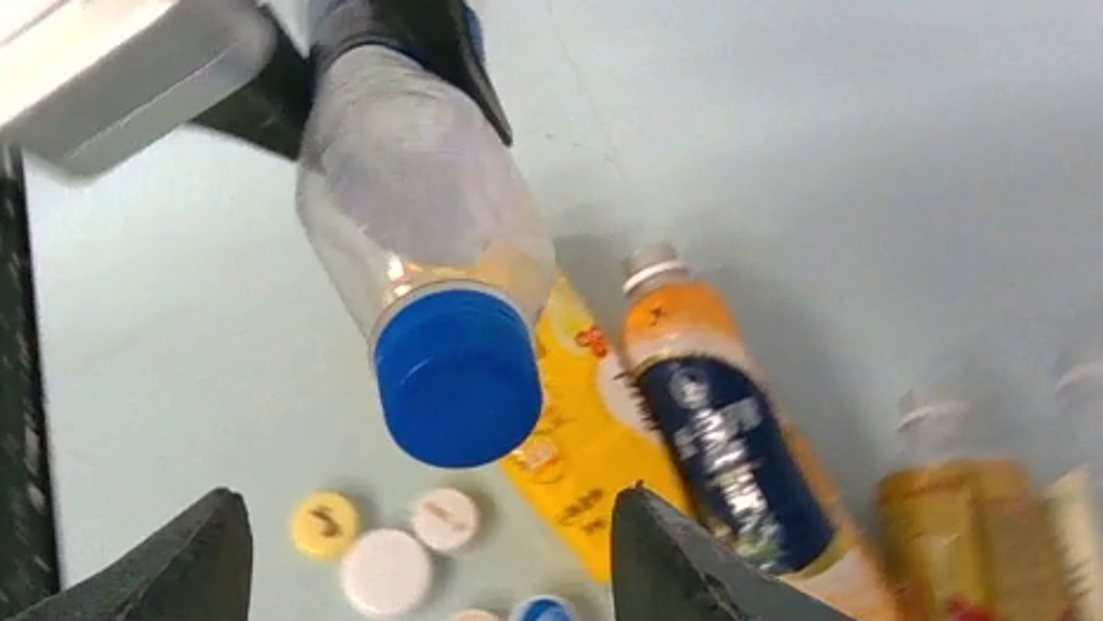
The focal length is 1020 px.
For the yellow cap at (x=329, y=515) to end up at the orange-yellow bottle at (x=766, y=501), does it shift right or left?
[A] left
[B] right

B

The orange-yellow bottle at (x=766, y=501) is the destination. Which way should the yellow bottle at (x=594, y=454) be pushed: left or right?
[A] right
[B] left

A

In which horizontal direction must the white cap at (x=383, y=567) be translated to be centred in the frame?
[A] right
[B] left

A

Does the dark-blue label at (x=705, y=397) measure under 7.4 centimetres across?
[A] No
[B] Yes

B

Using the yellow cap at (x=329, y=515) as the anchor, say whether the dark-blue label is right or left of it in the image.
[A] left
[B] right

B

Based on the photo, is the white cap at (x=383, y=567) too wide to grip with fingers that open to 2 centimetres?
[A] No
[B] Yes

B

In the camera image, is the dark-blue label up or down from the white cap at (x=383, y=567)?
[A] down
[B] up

B

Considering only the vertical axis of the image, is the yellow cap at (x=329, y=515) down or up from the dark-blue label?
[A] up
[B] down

B

